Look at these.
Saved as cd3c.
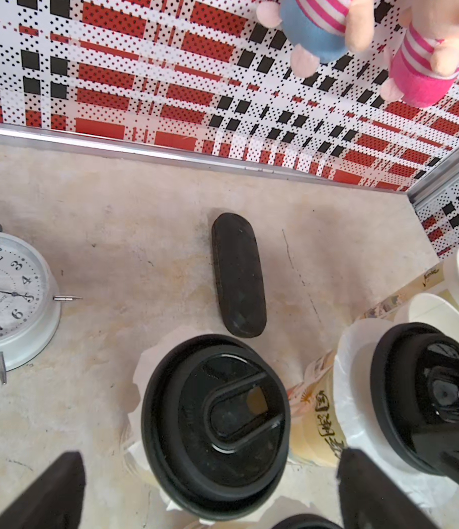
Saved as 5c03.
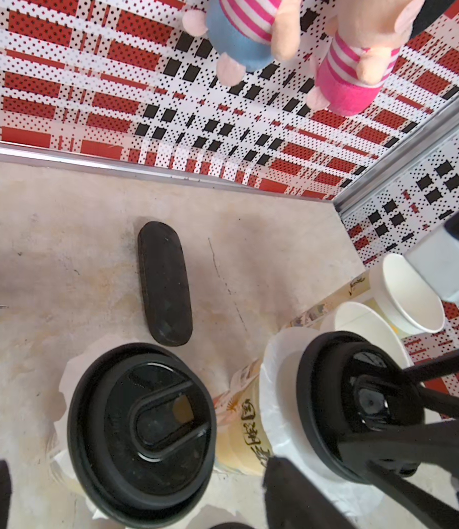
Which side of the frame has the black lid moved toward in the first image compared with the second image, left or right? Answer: Right
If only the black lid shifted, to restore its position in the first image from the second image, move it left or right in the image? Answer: Right
